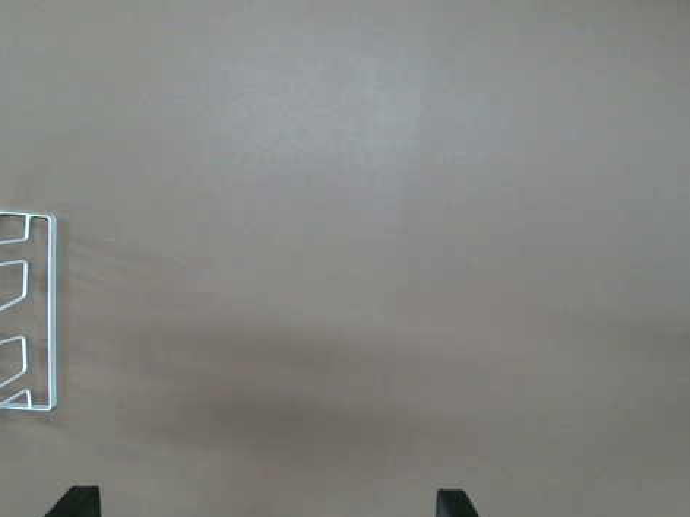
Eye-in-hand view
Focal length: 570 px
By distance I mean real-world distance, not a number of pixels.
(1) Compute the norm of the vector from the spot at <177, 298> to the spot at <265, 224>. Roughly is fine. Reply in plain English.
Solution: It's about 13 cm.
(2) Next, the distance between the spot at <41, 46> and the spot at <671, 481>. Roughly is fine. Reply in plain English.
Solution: 84 cm
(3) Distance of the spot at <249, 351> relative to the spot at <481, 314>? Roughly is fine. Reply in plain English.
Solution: approx 26 cm
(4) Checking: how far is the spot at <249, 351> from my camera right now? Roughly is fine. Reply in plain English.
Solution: Around 63 cm.
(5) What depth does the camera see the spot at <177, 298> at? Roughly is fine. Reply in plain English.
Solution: It's about 62 cm away.
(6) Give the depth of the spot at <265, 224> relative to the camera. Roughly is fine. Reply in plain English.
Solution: Estimated at 61 cm.
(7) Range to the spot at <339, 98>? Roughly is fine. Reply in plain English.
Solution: 60 cm, roughly.
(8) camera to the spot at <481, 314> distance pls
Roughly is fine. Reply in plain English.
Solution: That's 63 cm.
